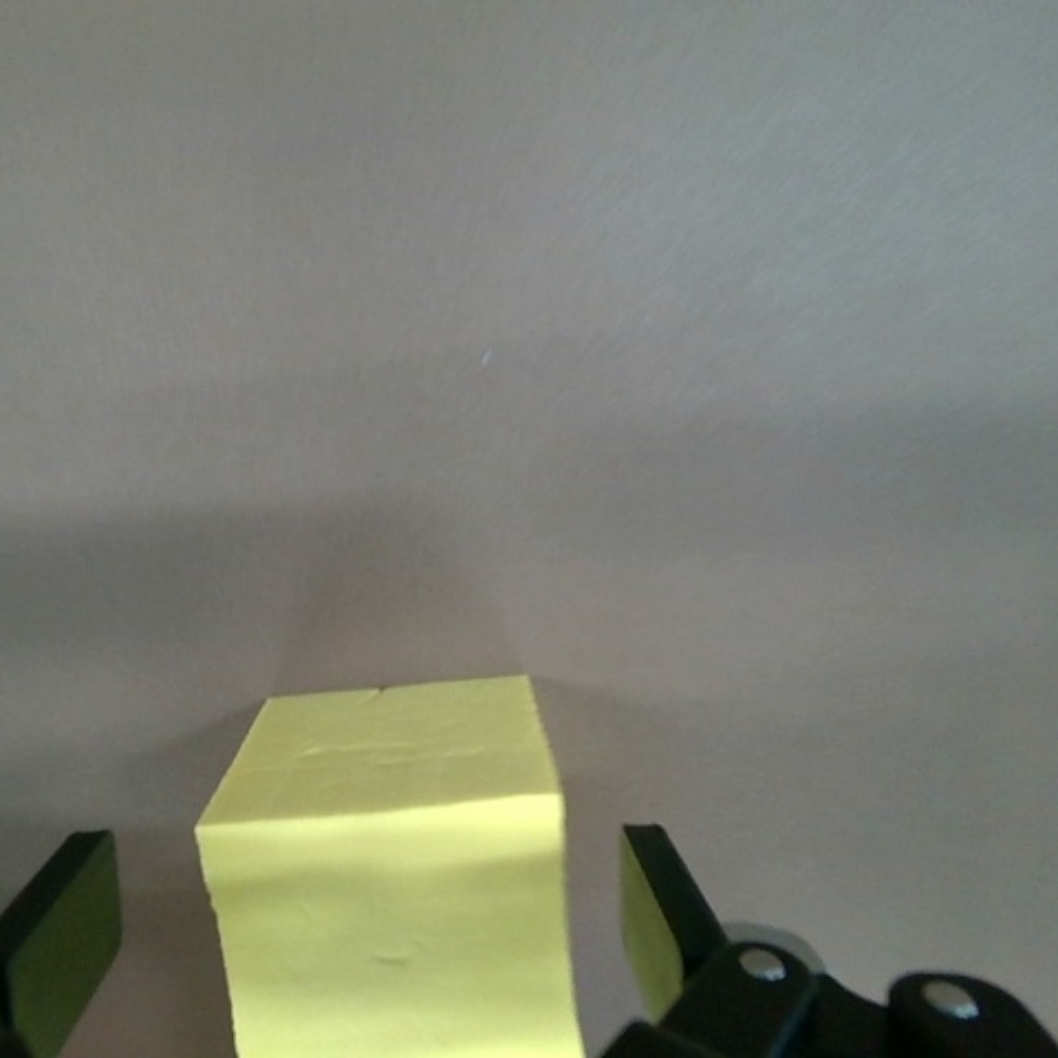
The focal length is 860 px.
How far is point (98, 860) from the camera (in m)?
0.139
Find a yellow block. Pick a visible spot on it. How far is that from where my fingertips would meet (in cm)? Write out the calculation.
Where the fingertips would meet: pixel (370, 843), depth ≈ 16.4 cm
Yellow block: pixel (389, 895), depth ≈ 13.1 cm
Ahead = object depth − fingertip depth = 13.1 − 16.4 = -3.3 cm
Right of the fingertips ≈ 0.5 cm
Down from the fingertips ≈ -0.4 cm
Straight-line distance = √(ahead² + right² + down²) = √((-3.3)² + 0.5² + (-0.4)²) = 3.4 cm
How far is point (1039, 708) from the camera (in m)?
0.195
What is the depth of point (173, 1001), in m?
0.213
